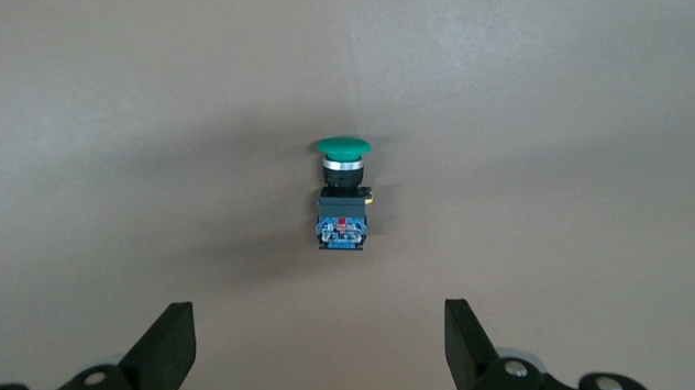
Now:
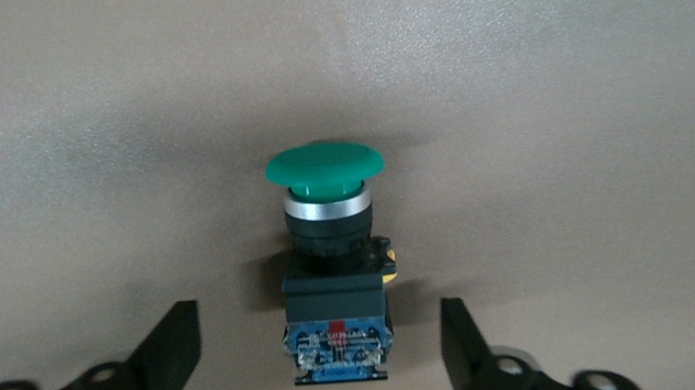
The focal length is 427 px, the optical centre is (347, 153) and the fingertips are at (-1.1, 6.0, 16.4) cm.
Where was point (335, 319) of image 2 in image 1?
[341, 217]
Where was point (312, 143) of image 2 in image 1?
[337, 136]
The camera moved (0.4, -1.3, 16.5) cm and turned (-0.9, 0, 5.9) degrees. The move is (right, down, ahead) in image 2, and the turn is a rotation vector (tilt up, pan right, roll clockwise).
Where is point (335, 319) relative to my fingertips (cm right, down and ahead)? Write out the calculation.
Same point in image 1: (341, 217)
Lens distortion: small
Corrected for the turn = (341, 217) rotated by (0.9, 0, -5.9) degrees = (347, 210)
Parallax in y = 210 - 319 = -109 px
Pixels from centre = 210 - 153 = 57 px
Depth = (focal length × move down - pixels from centre × move ahead) / parallax = (427 × (-1.3) - 57 × 16.5) / (-109) = (-555.1 - 940.5) / (-109) = -1495.6 / (-109) = 13.7 cm
Right of the camera = (x - centre x) × depth / focal length = (335 - 347) × 13.7 / 427 = -0.4 cm
Down from the camera = (y - centre y) × depth / focal length = (319 - 153) × 13.7 / 427 = 5.3 cm
Offset = (right, down, depth) - fingertips = (-0.4, 5.3, 13.7) - (-1.1, 6.0, 16.4) = (0.7, -0.7, -2.7) cm
Would the fingertips close on that exact spot? maybe
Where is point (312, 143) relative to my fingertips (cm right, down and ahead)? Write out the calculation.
Same point in image 1: (337, 136)
Lens distortion: small
Corrected for the turn = (337, 136) rotated by (0.9, 0, -5.9) degrees = (335, 130)
Parallax in x = 335 - 312 = 23 px
Pixels from centre = 335 - 347 = -12 px
Depth = (focal length × move right - pixels from centre × move ahead) / parallax = (427 × 0.4 - (-12) × 16.5) / 23 = (170.8 - (-198)) / 23 = 368.8 / 23 = 16.0 cm
Right of the camera = (x - centre x) × depth / focal length = (312 - 347) × 16.0 / 427 = -1.3 cm
Down from the camera = (y - centre y) × depth / focal length = (143 - 153) × 16.0 / 427 = -0.4 cm
Offset = (right, down, depth) - fingertips = (-1.3, -0.4, 16.0) - (-1.1, 6.0, 16.4) = (-0.2, -6.4, -0.4) cm
Would the fingertips close on that exact spot? no
